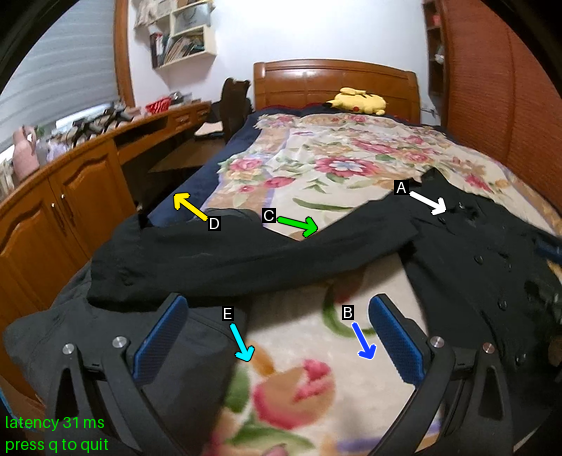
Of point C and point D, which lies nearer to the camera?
point C
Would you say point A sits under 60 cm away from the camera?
yes
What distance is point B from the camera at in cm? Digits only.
18.0
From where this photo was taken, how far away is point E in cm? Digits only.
18.9
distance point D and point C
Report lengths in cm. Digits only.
35.2
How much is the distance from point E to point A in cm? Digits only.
41.0
